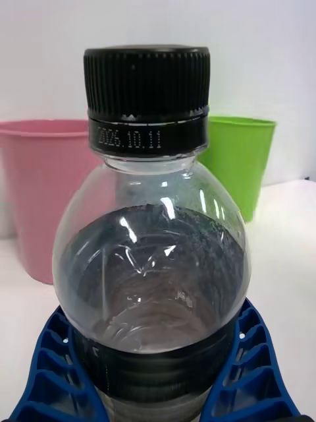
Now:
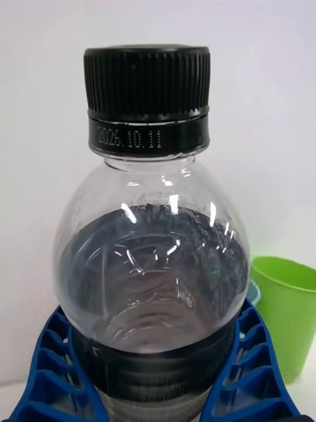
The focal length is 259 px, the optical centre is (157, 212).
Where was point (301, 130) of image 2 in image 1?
out of view
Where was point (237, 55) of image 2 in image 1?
out of view
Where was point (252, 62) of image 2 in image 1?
out of view
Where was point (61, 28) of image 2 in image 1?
out of view
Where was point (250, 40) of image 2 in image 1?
out of view
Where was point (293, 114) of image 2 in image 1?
out of view
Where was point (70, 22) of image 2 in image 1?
out of view
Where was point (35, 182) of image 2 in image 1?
out of view
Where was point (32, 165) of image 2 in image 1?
out of view
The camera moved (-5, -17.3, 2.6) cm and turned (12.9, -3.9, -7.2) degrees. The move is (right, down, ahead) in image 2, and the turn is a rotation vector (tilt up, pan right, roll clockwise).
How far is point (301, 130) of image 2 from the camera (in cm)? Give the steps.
In image 1: out of view, so can't triangulate
Estimated depth ≈ 58.1 cm
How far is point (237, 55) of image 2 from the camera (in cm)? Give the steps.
In image 1: out of view, so can't triangulate
Estimated depth ≈ 47.2 cm
